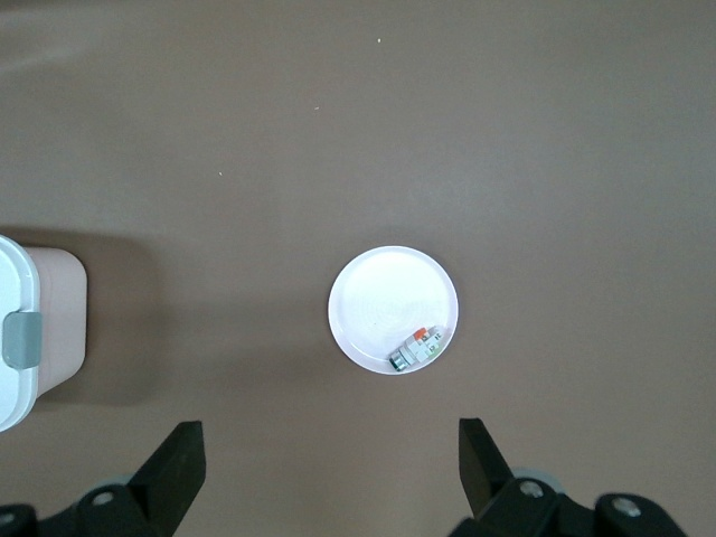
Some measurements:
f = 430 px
How far is point (131, 424) from me, looking through this camera in millimetres? No need to be exact. 656 millimetres.
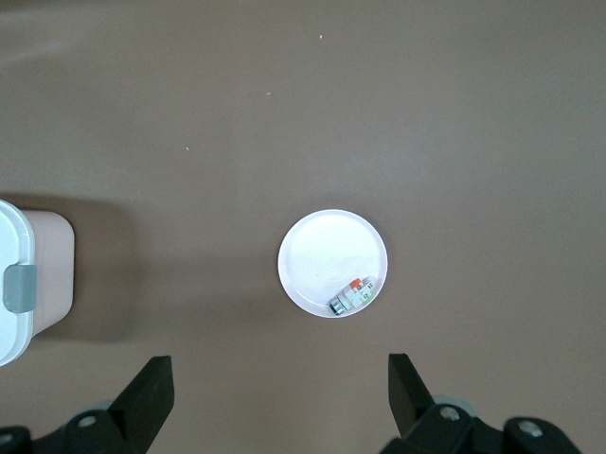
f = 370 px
How far is point (502, 192) from me, looking through this camera in millimetres? No need to be exact. 619 millimetres.
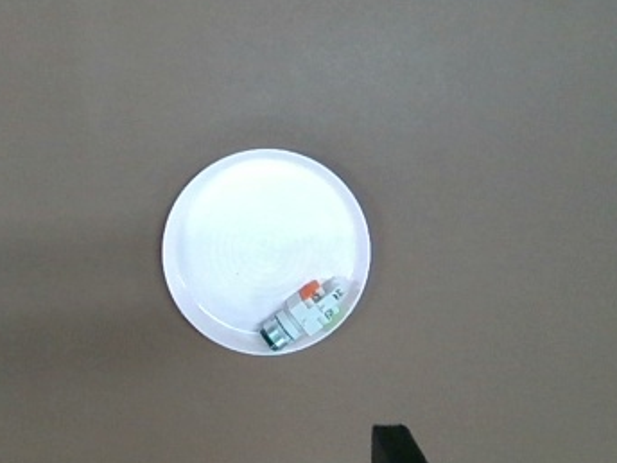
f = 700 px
How far is point (415, 90) from me, looking through this camera in millimetres? No need to be exact. 633 millimetres.
